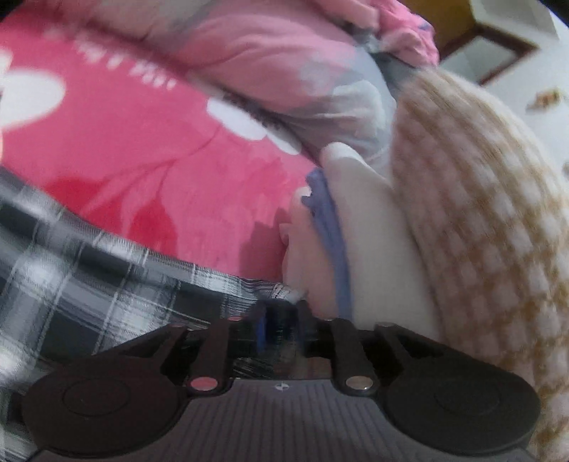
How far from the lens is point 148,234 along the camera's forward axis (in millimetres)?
150

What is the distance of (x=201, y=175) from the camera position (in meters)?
0.208

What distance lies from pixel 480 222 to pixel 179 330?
4.49 inches

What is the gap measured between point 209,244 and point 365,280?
0.111 m

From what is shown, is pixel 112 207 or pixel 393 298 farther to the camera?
pixel 112 207

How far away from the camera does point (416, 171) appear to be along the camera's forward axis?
0.113 meters

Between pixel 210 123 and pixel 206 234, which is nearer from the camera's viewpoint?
pixel 206 234

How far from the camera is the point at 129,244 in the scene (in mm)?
136

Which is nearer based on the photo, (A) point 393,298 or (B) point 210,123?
(A) point 393,298

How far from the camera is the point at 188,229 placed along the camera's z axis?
0.175 m

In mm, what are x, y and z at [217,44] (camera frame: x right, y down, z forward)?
(-76, -234, 241)

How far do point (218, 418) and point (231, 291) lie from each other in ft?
0.429

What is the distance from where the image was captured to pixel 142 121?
0.598 ft

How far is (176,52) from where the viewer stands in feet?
0.800

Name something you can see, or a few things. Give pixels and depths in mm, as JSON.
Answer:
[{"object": "plaid shirt", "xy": [89, 284], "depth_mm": 109}, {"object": "beige waffle blanket", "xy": [480, 220], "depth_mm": 77}]

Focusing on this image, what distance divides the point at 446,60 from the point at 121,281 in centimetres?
275.4

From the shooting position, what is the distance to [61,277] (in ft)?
0.322

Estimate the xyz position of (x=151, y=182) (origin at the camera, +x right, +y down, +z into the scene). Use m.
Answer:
(-0.092, -0.044, 0.168)
